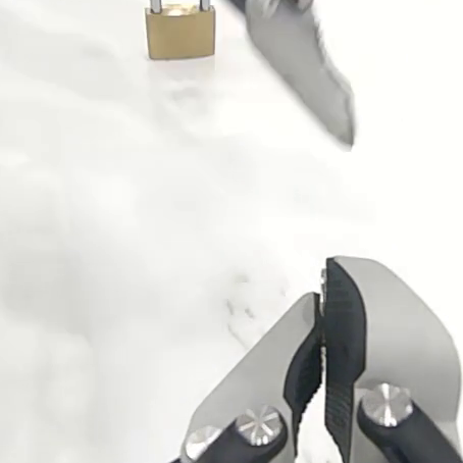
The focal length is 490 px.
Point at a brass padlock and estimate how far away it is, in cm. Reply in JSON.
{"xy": [183, 33], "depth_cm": 32.9}
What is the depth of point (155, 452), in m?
0.206
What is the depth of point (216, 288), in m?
0.252
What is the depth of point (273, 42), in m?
0.154
